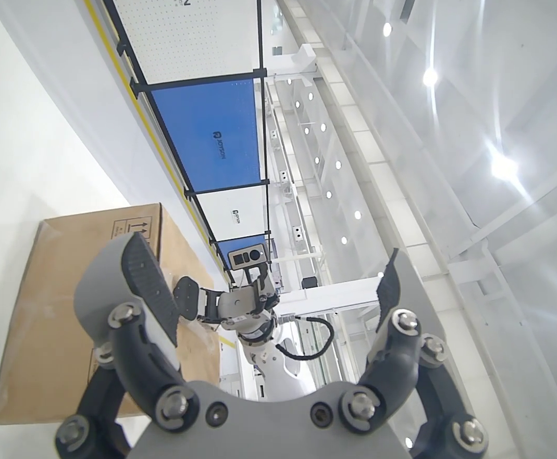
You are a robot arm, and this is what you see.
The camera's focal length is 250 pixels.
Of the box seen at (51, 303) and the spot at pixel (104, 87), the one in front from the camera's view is the box seen at (51, 303).
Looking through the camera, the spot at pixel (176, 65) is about 206 cm away.
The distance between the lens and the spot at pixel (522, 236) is 386 cm.
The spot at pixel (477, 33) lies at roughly 372 cm from the camera.
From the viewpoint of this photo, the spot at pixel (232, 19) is 188 cm away.
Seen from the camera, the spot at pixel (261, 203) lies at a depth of 378 cm.
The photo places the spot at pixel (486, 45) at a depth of 365 cm.
